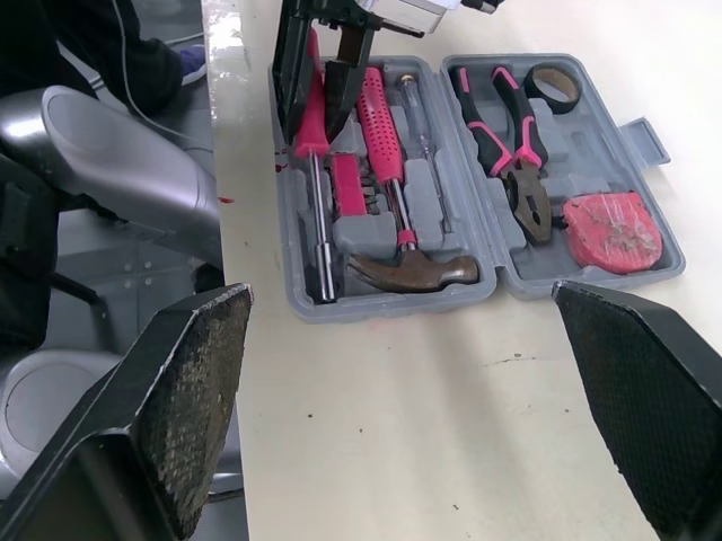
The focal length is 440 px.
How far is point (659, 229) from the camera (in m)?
0.277
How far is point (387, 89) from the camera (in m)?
0.320
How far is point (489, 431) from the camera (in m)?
0.233
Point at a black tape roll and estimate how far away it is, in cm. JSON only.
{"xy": [553, 85], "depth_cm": 32.8}
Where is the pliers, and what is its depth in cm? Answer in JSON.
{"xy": [528, 201], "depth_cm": 27.9}
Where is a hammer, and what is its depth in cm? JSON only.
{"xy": [412, 272], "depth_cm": 25.0}
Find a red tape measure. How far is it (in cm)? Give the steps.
Location: (615, 231)
Edge pixels: (568, 243), (655, 222)
Apparent span = √((655 − 568)² + (243 − 222)²) = 89 px
True span ≈ 5.8 cm
Distance = focal length × true span ÷ apparent span = 440 × 5.8 ÷ 89 = 28.7 cm
